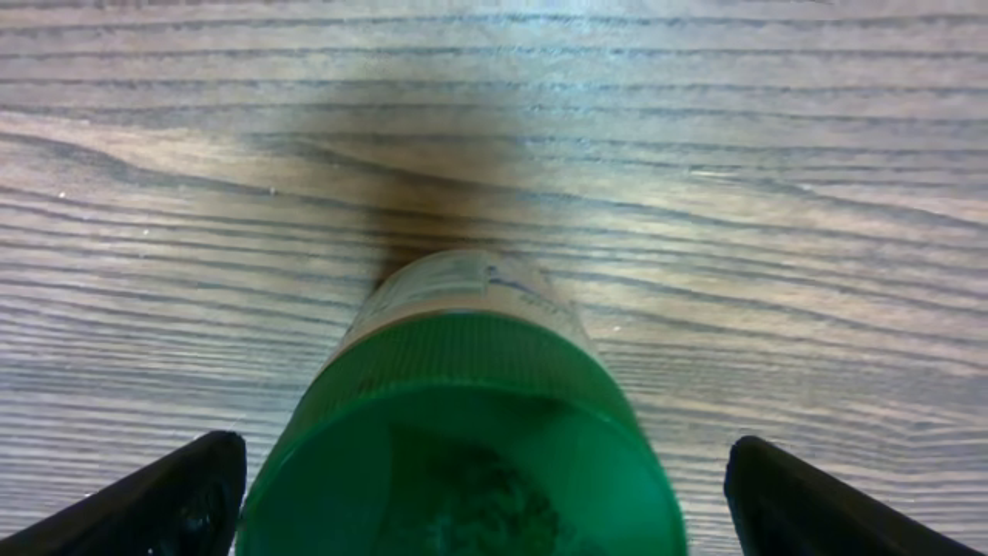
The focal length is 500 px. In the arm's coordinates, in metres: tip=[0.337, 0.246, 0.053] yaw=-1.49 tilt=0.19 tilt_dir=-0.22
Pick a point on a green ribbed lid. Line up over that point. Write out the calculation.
Green ribbed lid: pixel (460, 448)
Going straight down, the gripper lands at: (479, 343)
Offset right in the picture ≈ -0.005 m
Offset up in the picture ≈ 0.016 m, ignoring height (the point only appears below the landing spot because of the viewpoint)
Picture right, in the arm's axes = (cos(yaw), sin(yaw)) = (cos(-1.49), sin(-1.49)) = (0.081, -0.997)
Picture up, in the arm's axes = (-sin(yaw), cos(yaw)) = (0.997, 0.081)
Move = offset right * picture right + offset up * picture up = -0.005 * (0.081, -0.997) + 0.016 * (0.997, 0.081) = (0.016, 0.006) m
Goal = tip + move = (0.337, 0.246) + (0.016, 0.006) = (0.353, 0.252) m
Length of the move = sqrt(0.016^2 + 0.006^2) = 0.017 m
Already lined up (within 0.02 m)? 0.017 < 0.02, so yes
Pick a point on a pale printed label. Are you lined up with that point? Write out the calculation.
Pale printed label: pixel (423, 286)
Going straight down, the gripper lands at: (479, 343)
Offset right in the picture ≈ -0.013 m
Offset up in the picture ≈ 0.027 m
Picture right, in the arm's axes = (cos(yaw), sin(yaw)) = (cos(-1.49), sin(-1.49)) = (0.081, -0.997)
Picture up, in the arm's axes = (-sin(yaw), cos(yaw)) = (0.997, 0.081)
Move = offset right * picture right + offset up * picture up = -0.013 * (0.081, -0.997) + 0.027 * (0.997, 0.081) = (0.026, 0.015) m
Goal = tip + move = (0.337, 0.246) + (0.026, 0.015) = (0.363, 0.261) m
Length of the move = sqrt(0.026^2 + 0.015^2) = 0.030 m
Lined up (within 0.02 m)? 0.030 >= 0.02, so no
